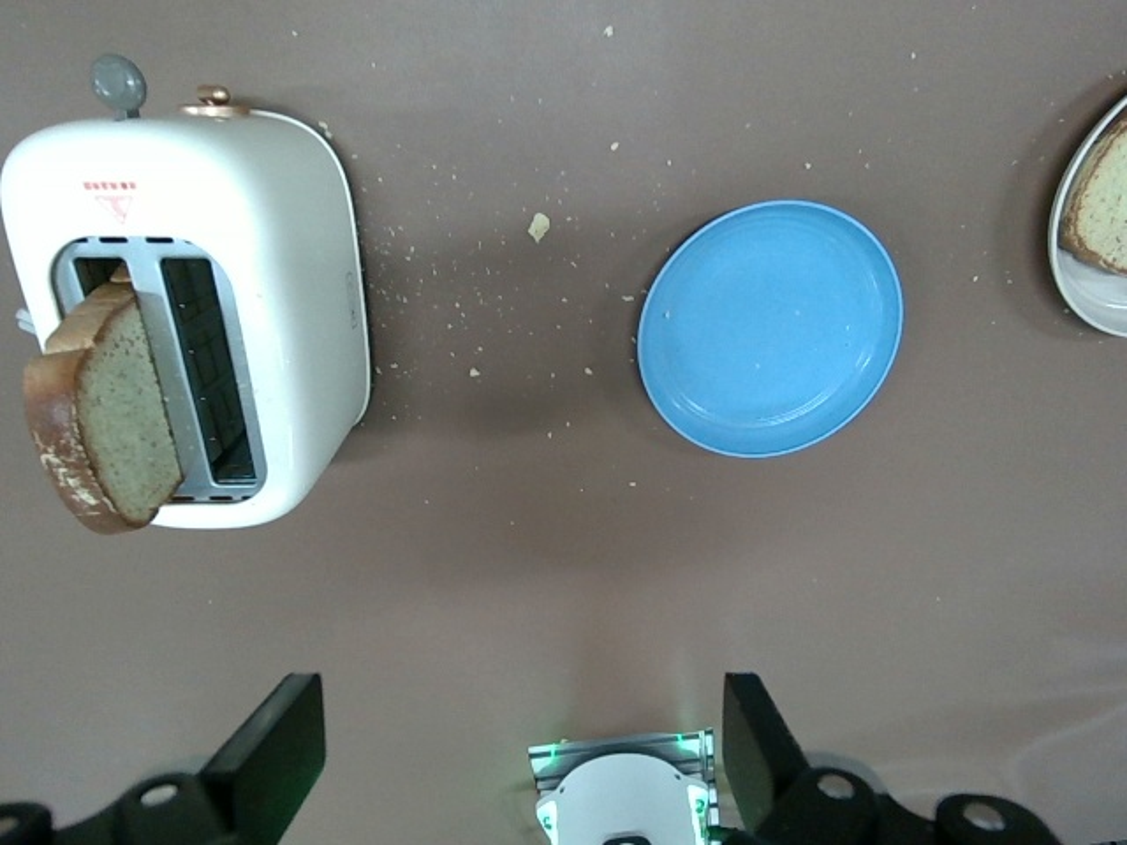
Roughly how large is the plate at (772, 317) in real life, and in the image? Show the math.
Real span ≈ 19.9 cm
Opposite edges: (672, 427), (868, 230)
Span in pixels = √((868 - 672)² + (427 - 230)²) = 278 px
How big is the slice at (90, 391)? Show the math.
Real span ≈ 10.5 cm
Opposite edges: (70, 311), (125, 528)
Span in pixels = √((125 - 70)² + (528 - 311)²) = 224 px
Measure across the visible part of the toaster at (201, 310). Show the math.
Real span ≈ 21.6 cm
Opposite edges: (154, 119), (255, 523)
Span in pixels = √((255 - 154)² + (523 - 119)²) = 416 px
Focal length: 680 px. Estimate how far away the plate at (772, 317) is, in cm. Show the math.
Distance from the camera = focal length × real span / span in pixels = 680 × 19.9 / 278 = 48.7 cm
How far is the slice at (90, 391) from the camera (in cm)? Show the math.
Distance from the camera = focal length × real span / span in pixels = 680 × 10.5 / 224 = 31.9 cm
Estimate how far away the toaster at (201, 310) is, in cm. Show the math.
Distance from the camera = focal length × real span / span in pixels = 680 × 21.6 / 416 = 35.3 cm
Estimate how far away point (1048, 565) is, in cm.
63.2
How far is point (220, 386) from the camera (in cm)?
39.1
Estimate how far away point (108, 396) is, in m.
0.314
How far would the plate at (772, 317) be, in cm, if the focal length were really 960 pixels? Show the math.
Distance from the camera = focal length × real span / span in pixels = 960 × 19.9 / 278 = 68.7 cm
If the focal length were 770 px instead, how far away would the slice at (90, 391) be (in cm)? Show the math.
Distance from the camera = focal length × real span / span in pixels = 770 × 10.5 / 224 = 36.1 cm
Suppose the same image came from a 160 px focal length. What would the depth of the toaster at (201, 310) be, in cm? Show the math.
Distance from the camera = focal length × real span / span in pixels = 160 × 21.6 / 416 = 8.3 cm
